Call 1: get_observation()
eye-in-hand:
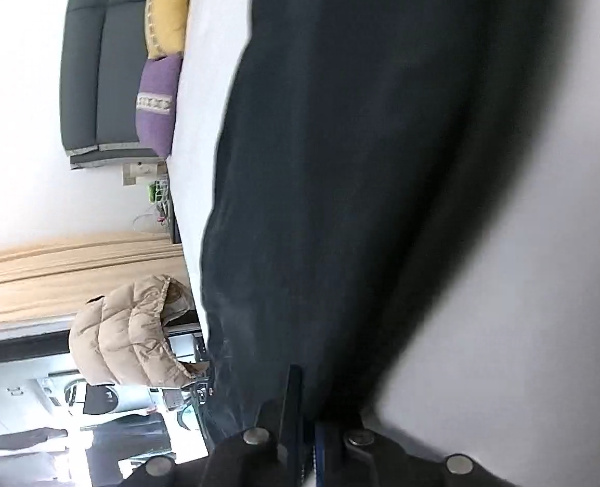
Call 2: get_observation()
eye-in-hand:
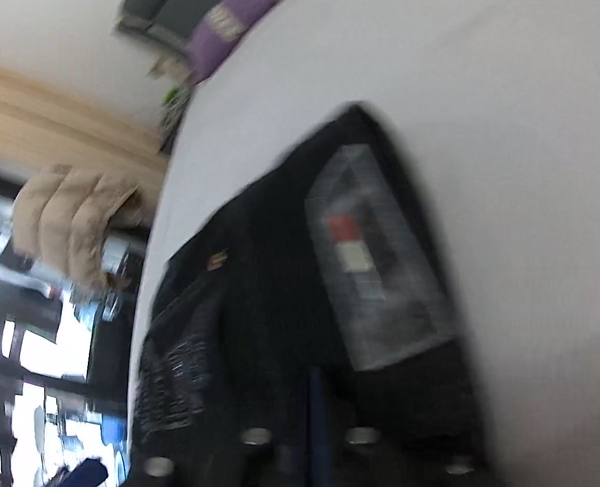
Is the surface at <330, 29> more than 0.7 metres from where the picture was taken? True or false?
false
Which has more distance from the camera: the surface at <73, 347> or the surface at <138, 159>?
the surface at <73, 347>
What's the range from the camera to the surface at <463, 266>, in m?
0.12 metres
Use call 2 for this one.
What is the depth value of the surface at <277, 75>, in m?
0.40 metres
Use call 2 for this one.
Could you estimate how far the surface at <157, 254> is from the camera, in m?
0.53 metres
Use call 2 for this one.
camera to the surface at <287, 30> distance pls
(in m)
0.49 metres
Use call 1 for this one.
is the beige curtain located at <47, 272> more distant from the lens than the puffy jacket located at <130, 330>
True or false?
true
